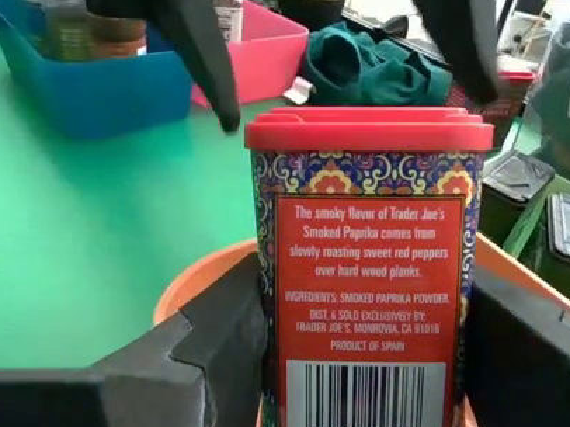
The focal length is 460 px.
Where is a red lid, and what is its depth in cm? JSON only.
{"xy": [289, 129], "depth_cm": 7.7}
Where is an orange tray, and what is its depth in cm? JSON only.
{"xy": [197, 276], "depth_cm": 16.4}
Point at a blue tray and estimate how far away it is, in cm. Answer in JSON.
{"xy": [105, 99], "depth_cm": 35.3}
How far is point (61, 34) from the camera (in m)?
0.38
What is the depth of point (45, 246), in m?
0.27
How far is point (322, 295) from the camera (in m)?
0.08
